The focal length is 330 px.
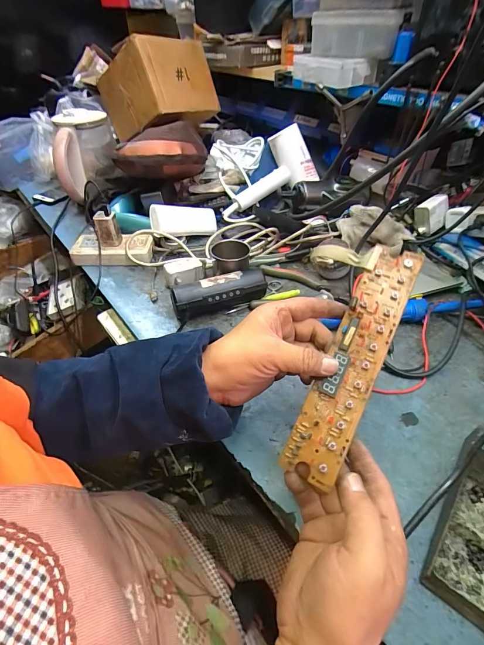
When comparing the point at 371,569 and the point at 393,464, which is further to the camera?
the point at 393,464

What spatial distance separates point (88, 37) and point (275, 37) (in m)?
0.943

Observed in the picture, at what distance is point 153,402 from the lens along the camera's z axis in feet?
1.020

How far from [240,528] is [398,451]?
31.4 centimetres

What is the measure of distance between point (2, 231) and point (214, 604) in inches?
41.37

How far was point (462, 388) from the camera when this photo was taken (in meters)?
0.430

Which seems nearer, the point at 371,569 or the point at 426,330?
the point at 371,569

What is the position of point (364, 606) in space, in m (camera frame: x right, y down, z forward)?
(0.076, 0.176, 0.204)

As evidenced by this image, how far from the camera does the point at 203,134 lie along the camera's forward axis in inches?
42.41

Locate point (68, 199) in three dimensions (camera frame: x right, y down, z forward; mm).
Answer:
(-452, -320, 859)

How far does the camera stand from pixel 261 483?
34.5 cm

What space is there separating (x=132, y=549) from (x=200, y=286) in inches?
13.50

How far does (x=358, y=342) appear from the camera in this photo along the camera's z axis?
0.322m

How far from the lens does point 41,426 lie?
0.337m

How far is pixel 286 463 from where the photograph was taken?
0.294 metres

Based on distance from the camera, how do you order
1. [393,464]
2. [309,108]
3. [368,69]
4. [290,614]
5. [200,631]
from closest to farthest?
[290,614] → [200,631] → [393,464] → [368,69] → [309,108]

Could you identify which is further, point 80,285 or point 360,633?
point 80,285

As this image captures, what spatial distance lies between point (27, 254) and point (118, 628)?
96.8cm

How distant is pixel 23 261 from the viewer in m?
0.912

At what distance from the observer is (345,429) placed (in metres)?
0.294

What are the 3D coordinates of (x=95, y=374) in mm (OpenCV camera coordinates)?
(-147, 52, 331)

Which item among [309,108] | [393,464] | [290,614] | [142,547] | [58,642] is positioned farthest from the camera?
[309,108]

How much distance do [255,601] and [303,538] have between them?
0.709 feet
